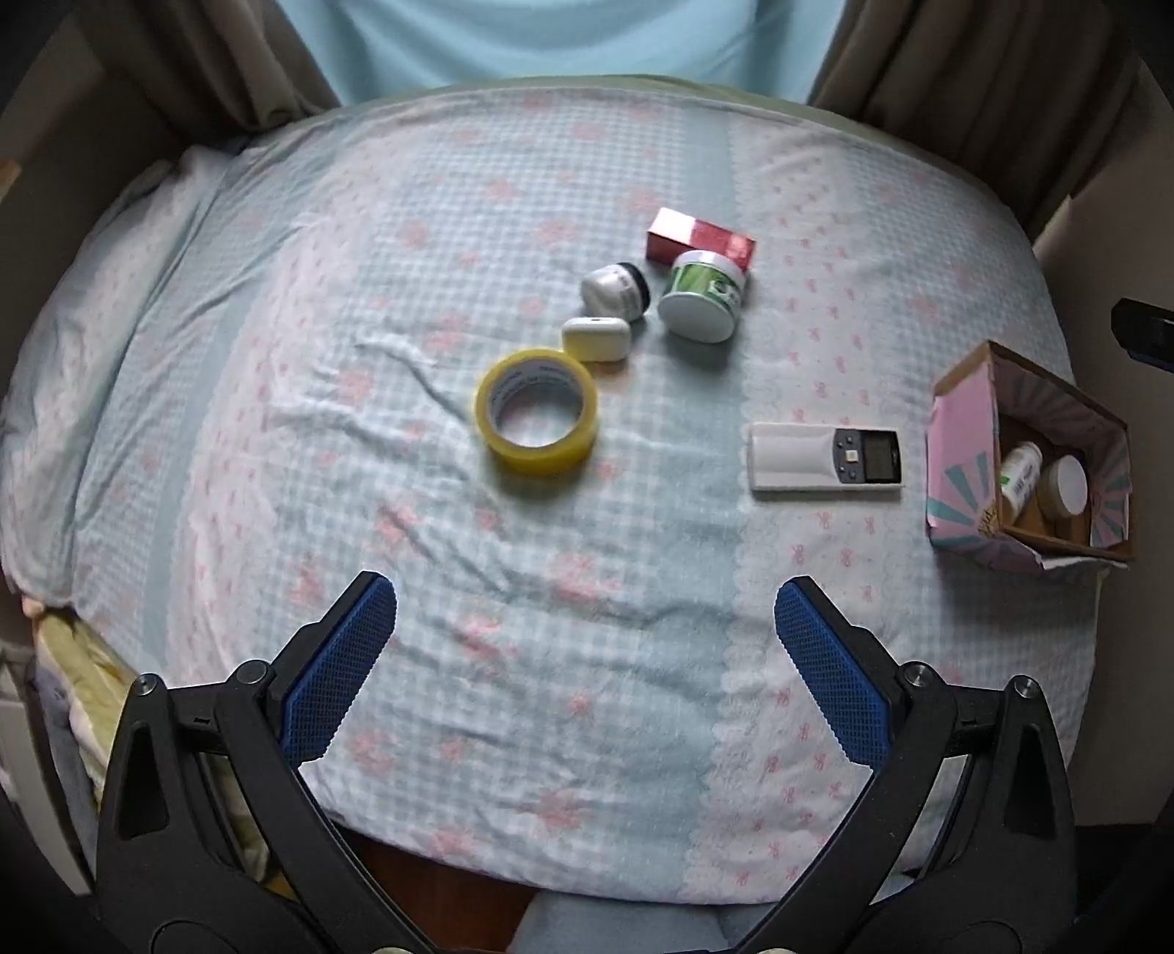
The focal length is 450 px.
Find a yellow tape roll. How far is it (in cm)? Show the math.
Location: (540, 365)
Opposite edges: (536, 348), (536, 475)
Apparent size = 475 − 348 = 127 px
Actual size ≈ 10.4 cm
Distance = focal length × actual size / apparent size = 450 × 10.4 / 127 = 36.9 cm
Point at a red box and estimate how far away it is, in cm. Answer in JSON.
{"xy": [674, 233], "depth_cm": 39.8}
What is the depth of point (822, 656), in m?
0.084
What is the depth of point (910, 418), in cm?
36.9
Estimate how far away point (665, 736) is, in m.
0.294
